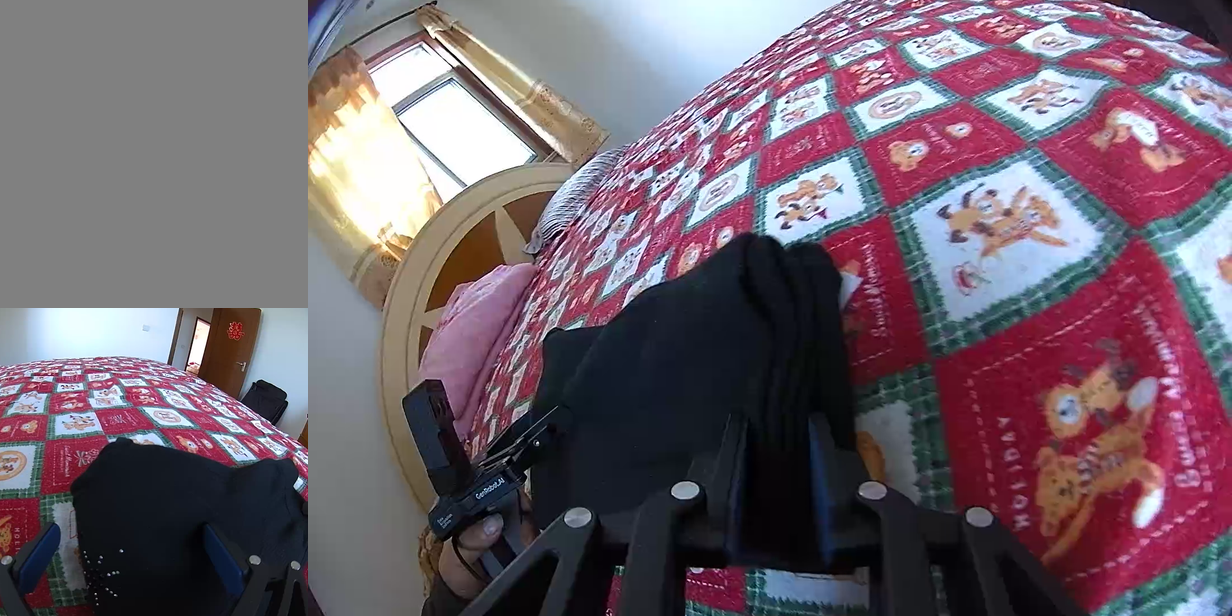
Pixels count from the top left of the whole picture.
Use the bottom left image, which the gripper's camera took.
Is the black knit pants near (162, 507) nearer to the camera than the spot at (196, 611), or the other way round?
the spot at (196, 611)
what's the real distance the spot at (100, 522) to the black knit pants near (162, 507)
approximately 4.7 cm
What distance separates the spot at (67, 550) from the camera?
approximately 9.9 cm
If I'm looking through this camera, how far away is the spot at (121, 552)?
approximately 9.4 cm
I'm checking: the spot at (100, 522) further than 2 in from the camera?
yes
